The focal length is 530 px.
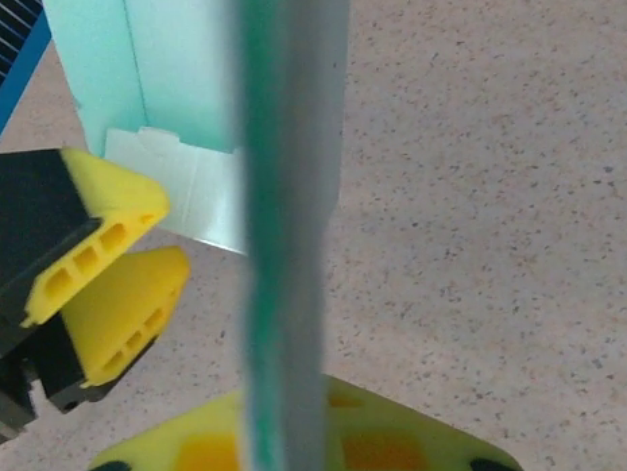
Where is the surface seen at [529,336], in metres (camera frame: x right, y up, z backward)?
(0.113, -0.053, -0.283)

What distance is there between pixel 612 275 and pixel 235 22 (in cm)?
22.5

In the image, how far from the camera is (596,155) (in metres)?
0.30

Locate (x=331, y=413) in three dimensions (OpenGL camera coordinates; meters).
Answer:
(0.002, -0.026, -0.077)

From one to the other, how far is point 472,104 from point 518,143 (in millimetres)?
42

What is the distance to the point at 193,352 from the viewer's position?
36.8 cm

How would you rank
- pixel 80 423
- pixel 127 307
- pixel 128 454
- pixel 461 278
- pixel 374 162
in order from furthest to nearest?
pixel 80 423
pixel 374 162
pixel 461 278
pixel 127 307
pixel 128 454

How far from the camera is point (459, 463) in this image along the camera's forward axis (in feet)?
0.21

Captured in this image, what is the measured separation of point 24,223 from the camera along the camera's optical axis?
0.514 ft

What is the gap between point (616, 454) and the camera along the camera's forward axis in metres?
0.25

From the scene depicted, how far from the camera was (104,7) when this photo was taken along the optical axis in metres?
0.19

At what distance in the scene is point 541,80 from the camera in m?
0.33

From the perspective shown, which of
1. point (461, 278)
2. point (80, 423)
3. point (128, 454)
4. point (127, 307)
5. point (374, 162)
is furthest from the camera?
point (80, 423)

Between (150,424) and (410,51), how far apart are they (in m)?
0.32

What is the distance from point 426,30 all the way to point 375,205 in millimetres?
140

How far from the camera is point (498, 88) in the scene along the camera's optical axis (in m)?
0.34

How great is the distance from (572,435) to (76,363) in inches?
8.97

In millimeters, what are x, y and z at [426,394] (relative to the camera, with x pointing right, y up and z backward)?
(61, -86, -295)

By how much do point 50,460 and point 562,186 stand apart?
0.40 m

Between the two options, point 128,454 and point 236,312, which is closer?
point 128,454

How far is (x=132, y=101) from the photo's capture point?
213 millimetres

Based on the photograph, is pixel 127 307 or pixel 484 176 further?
pixel 484 176

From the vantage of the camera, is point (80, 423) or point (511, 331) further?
point (80, 423)
